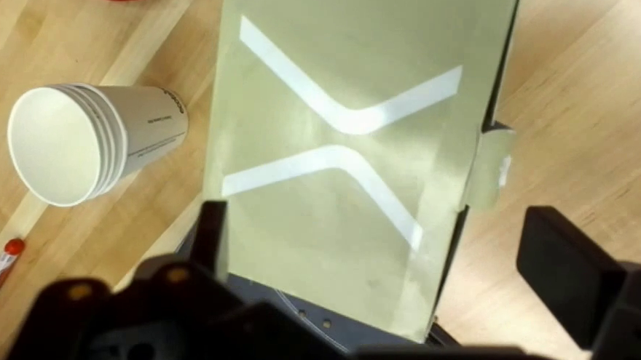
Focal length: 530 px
Query: From the camera's viewpoint, is the pale green lid seen at (x=321, y=229) closer in than point (x=435, y=57)?
Result: No.
Query: Work out whether point (x=576, y=116) or point (x=443, y=357) is the more distant one.
Result: Point (x=576, y=116).
Query: What's the range from the camera to point (x=328, y=298)?
Result: 0.234 meters.
Query: Point (x=49, y=163) or point (x=195, y=137): which one is farther away from the camera?
Result: Point (x=195, y=137).
